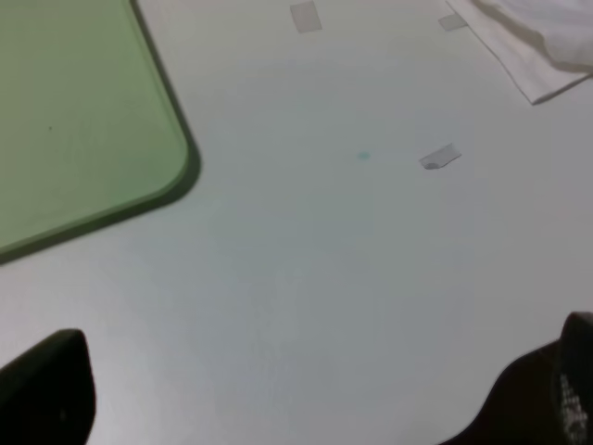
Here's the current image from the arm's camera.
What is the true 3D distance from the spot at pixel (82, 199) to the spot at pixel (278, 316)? ~15.6 centimetres
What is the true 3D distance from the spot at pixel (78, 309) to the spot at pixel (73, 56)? ~20.0 centimetres
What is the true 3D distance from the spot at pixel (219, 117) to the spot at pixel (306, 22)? ~11.1 centimetres
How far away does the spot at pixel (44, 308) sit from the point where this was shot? That's 35.8 centimetres.
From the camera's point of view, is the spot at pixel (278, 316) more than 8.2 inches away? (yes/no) yes
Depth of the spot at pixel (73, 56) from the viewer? Around 43.6 centimetres.
